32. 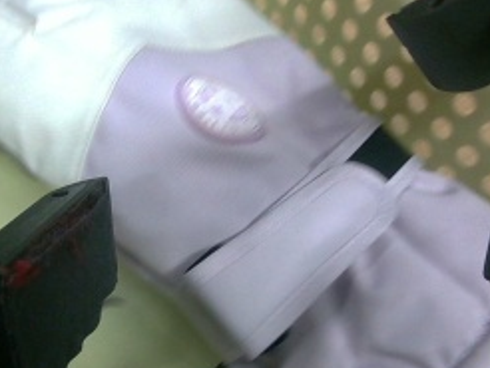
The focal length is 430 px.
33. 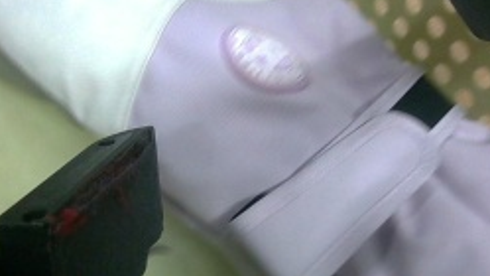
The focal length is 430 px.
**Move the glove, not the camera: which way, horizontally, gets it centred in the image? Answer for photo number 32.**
right

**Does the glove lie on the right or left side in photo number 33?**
left

